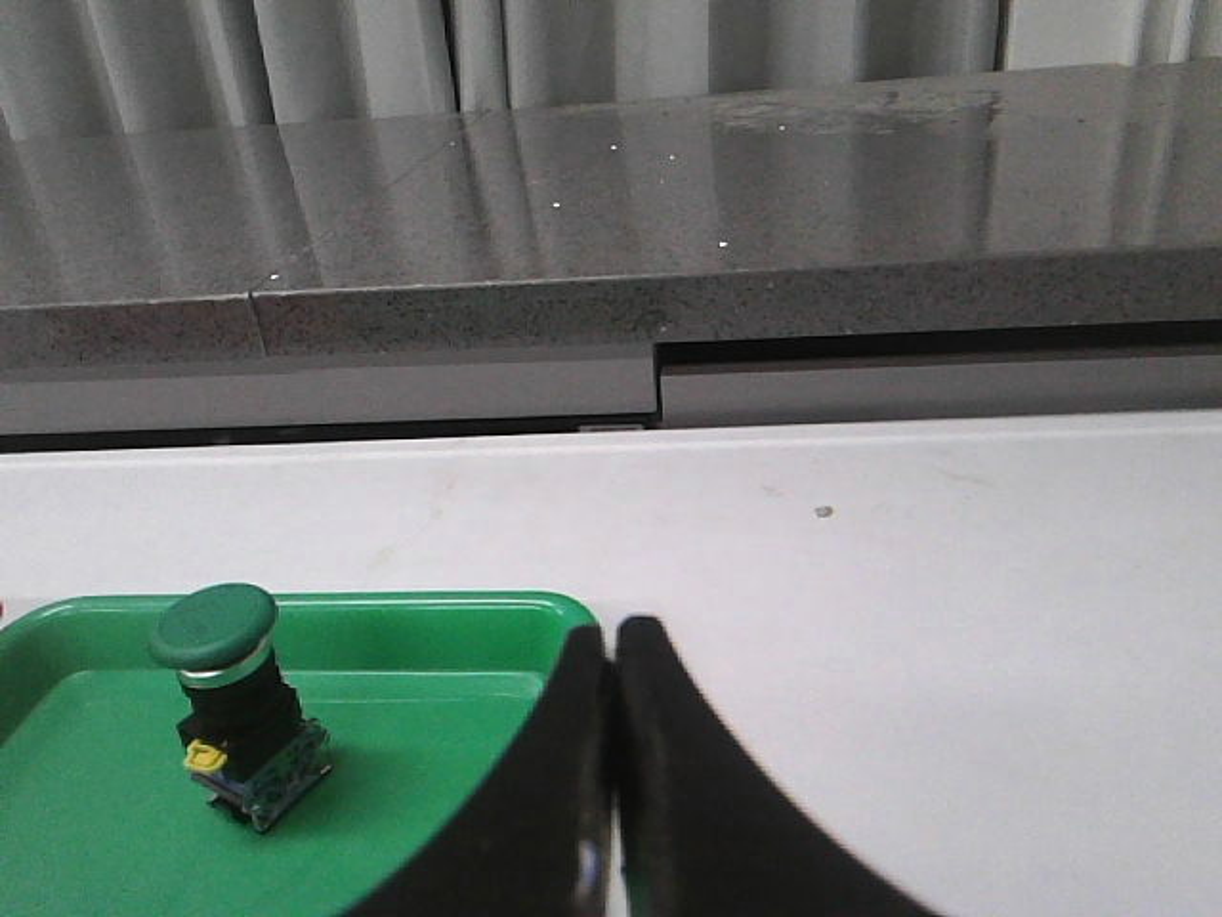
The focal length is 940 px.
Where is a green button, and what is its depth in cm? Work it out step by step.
Location: (231, 702)
Edge pixels: (196, 593), (280, 816)
Size in the image = sqrt((280 - 196)**2 + (816 - 593)**2) = 238 px
Physical size ~ 8.2 cm
Depth = focal length * physical size / size in the image = 940 * 8.2 / 238 = 32.4 cm
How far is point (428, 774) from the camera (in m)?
0.34
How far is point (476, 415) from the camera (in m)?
0.57
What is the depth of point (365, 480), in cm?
53.3
